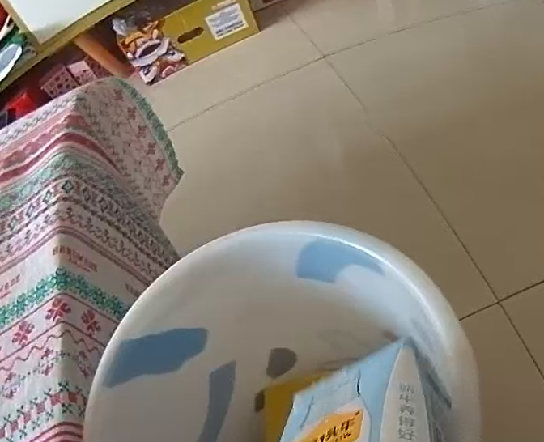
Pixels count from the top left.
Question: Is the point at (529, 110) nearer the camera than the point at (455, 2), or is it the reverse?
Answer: the point at (529, 110)

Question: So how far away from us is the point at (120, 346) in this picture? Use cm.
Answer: 24.3cm

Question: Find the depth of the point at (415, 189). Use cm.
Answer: 63.1cm

